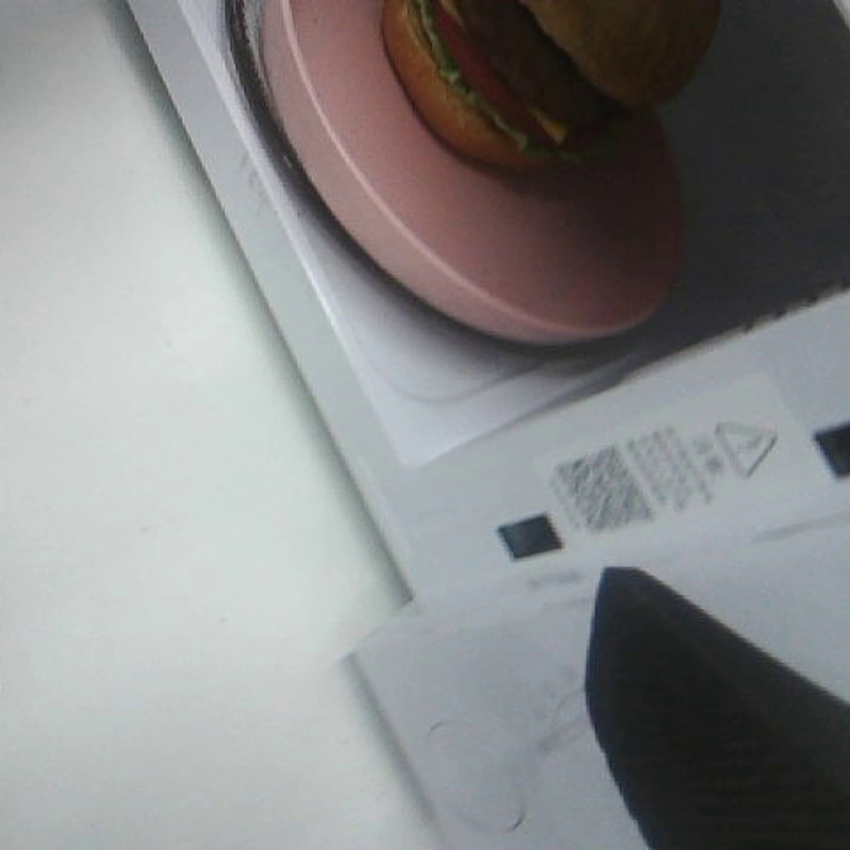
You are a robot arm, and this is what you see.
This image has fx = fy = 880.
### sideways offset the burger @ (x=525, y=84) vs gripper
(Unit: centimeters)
7.7 centimeters right.

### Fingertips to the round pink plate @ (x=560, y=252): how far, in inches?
9.9 inches.

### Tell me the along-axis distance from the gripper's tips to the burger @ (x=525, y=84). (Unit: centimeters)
23.0 centimeters.

